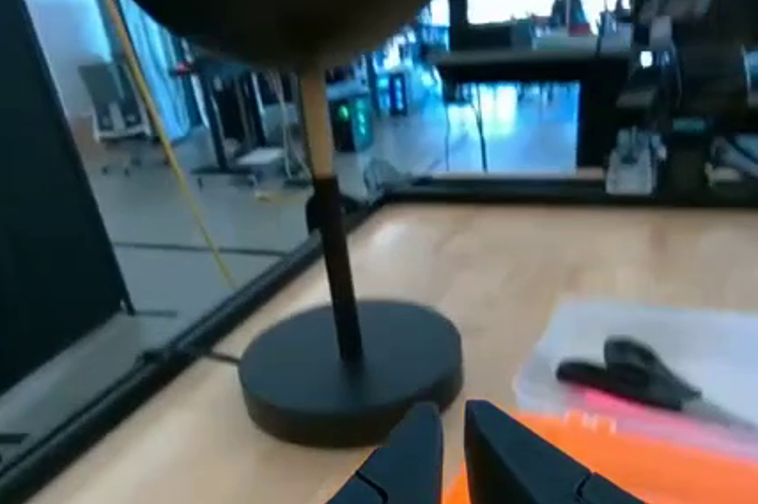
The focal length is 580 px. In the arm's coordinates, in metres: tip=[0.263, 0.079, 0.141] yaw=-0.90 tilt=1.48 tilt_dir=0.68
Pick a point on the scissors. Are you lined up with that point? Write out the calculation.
Scissors: at (634, 377)
Where the gripper would land if lowered straight down: below the image
Offset right in the image ≈ 0.123 m
Offset up in the image ≈ 0.207 m
Image right, in the arm's axes = (cos(yaw), sin(yaw)) = (cos(-0.90), sin(-0.90)) = (0.622, -0.783)
Image up, in the arm's axes = (-sin(yaw), cos(yaw)) = (0.783, 0.622)
Move = offset right × image right + offset up × image up = 0.123 × (0.622, -0.783) + 0.207 × (0.783, 0.622) = (0.239, 0.032) m
Target = tip + move = (0.263, 0.079) + (0.239, 0.032) = (0.502, 0.111) m
Length of the move = √(0.239² + 0.032²) = 0.241 m
Lined up (within 0.02 m)? 0.241 ≥ 0.02, so no
